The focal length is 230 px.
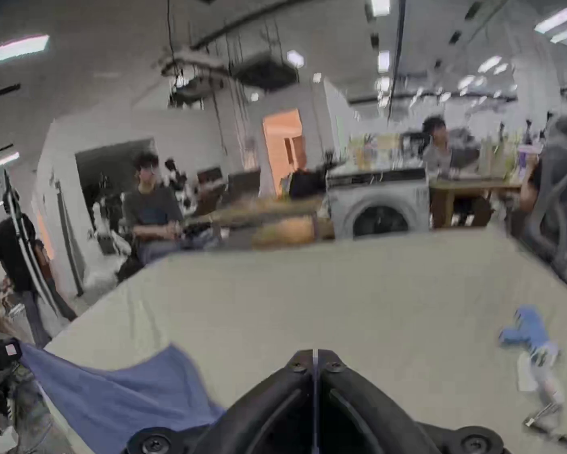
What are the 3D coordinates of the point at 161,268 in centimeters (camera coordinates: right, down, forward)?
(-74.6, 23.0, 125.9)

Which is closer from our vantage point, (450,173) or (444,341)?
(444,341)

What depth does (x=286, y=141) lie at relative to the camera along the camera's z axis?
6.349 meters

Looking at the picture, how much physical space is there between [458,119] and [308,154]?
551.8 cm

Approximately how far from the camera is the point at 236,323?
624 millimetres

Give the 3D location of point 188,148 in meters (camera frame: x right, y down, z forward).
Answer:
(-2.461, -2.033, 5.427)

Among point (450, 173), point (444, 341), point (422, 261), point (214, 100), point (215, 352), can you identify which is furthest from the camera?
point (214, 100)

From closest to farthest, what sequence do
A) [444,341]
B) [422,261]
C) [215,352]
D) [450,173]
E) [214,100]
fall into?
[444,341], [215,352], [422,261], [450,173], [214,100]

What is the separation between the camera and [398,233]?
1282 millimetres

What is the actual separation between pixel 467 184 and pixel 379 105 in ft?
24.665

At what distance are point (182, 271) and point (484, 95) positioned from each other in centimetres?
963.3

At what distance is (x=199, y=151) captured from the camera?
5733mm

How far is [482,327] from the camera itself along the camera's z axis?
347 mm

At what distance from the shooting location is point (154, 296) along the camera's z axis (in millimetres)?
912

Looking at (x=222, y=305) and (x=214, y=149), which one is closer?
(x=222, y=305)

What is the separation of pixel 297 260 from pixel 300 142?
19.155ft

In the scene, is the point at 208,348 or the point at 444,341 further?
the point at 208,348

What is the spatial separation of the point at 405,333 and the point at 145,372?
0.660 metres

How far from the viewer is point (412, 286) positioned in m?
0.582

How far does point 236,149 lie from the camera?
619.9 centimetres

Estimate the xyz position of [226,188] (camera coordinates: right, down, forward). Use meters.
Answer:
(-0.418, -0.283, 1.629)

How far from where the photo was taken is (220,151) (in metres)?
6.319

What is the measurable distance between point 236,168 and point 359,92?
4.927 m
